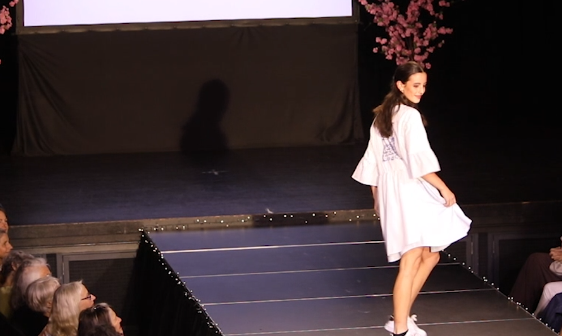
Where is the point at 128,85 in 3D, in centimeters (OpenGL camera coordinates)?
(-110, 60, -1749)

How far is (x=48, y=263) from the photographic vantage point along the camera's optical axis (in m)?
13.2

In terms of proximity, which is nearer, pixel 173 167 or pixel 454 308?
pixel 454 308

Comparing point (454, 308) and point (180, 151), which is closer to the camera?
point (454, 308)

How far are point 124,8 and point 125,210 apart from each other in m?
3.83

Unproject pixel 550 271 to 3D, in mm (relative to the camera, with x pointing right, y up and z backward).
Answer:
(1378, -527, -12366)

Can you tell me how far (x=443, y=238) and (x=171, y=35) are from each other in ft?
26.4

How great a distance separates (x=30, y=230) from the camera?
42.5 ft

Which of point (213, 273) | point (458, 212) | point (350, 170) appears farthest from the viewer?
point (350, 170)

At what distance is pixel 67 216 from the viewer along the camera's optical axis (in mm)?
13343

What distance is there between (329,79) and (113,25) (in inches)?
65.2

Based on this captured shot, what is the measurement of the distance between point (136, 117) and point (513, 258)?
455cm

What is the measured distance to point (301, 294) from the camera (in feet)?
37.3

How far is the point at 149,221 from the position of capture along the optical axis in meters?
13.3

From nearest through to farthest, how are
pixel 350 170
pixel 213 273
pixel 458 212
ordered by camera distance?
pixel 458 212, pixel 213 273, pixel 350 170

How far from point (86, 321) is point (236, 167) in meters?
7.76

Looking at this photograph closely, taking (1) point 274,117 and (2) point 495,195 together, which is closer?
(2) point 495,195

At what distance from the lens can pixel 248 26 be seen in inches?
692

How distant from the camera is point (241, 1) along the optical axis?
1749cm

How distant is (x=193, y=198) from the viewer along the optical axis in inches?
571

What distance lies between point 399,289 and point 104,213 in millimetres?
4221

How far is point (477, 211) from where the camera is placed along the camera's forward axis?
1343 cm

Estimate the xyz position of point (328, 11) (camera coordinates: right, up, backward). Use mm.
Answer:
(348, 1147, -17685)
